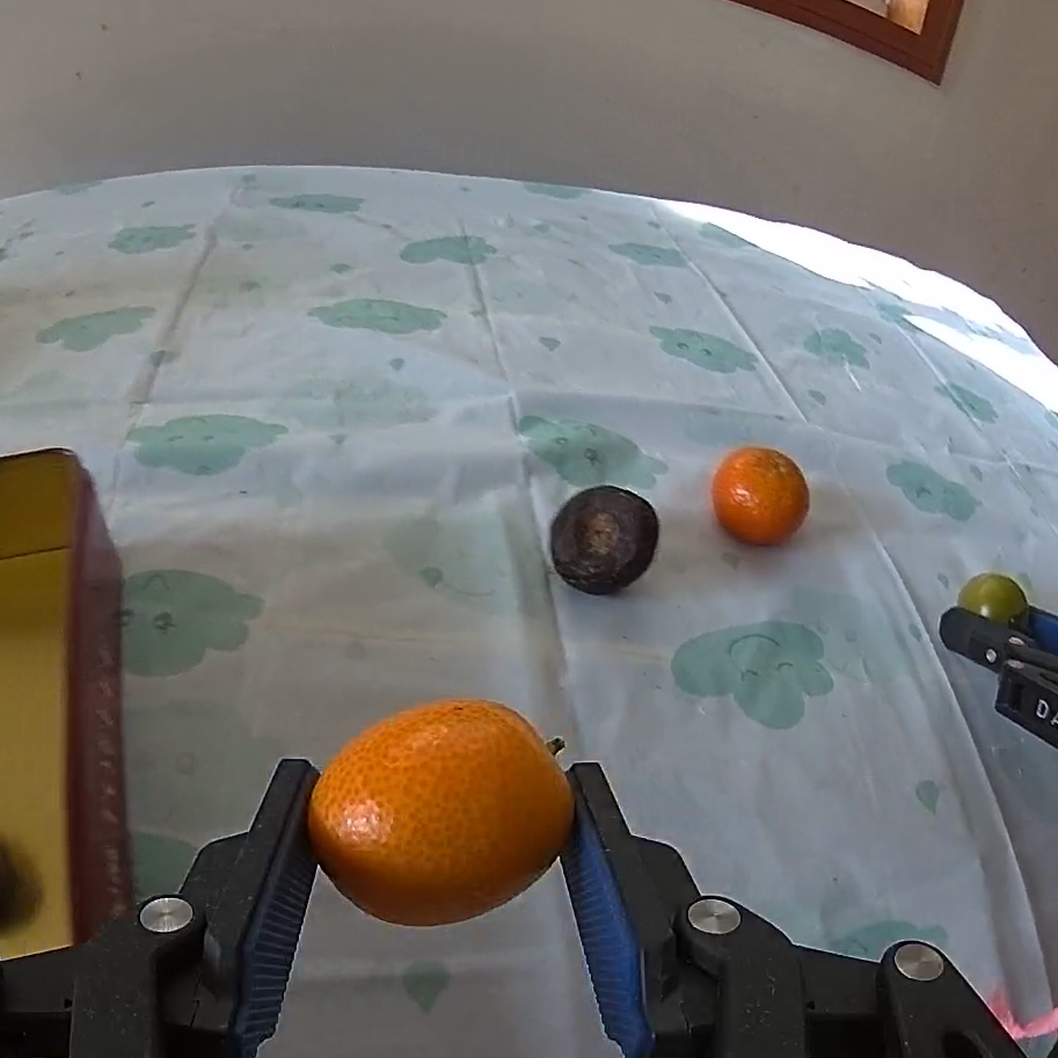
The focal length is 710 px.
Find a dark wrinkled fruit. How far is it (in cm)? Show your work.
Pixel: (604, 538)
Edges: (604, 486), (604, 593)
Span in the image = 593 - 486 = 107 px
Physical span ≈ 3.8 cm
Distance = focal length × physical span / span in the image = 710 × 3.8 / 107 = 25.2 cm
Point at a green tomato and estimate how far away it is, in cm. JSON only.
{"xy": [997, 596], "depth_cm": 23.3}
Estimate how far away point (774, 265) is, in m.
0.48
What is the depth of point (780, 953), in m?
0.06
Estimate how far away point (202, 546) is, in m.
0.25
